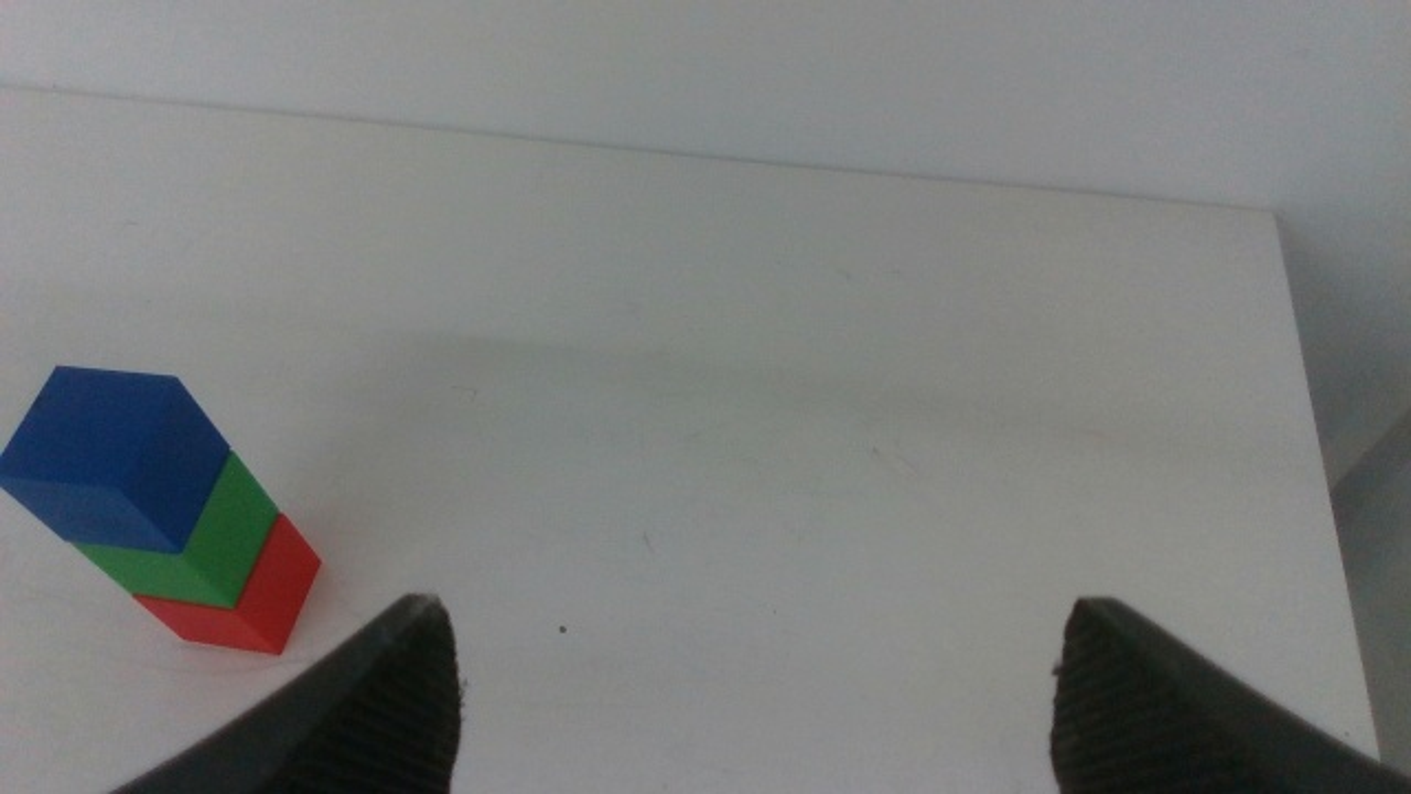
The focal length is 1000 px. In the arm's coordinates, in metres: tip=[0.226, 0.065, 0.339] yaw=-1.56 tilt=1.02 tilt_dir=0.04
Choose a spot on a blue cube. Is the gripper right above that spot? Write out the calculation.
Blue cube: at (115, 453)
Spot straight below the gripper: below the image
Error right in the image ≈ -0.226 m
Error up in the image ≈ 0.154 m
Image right, in the arm's axes = (cos(yaw), sin(yaw)) = (cos(-1.56), sin(-1.56)) = (0.011, -1.000)
Image up, in the arm's axes = (-sin(yaw), cos(yaw)) = (1.000, 0.011)
Move = error right × image right + error up × image up = -0.226 × (0.011, -1.000) + 0.154 × (1.000, 0.011) = (0.152, 0.228) m
Goal = tip + move = (0.226, 0.065) + (0.152, 0.228) = (0.378, 0.293) m
Distance to move = √(0.152² + 0.228²) = 0.274 m
Lined up (within 0.02 m)? 0.274 ≥ 0.02, so no
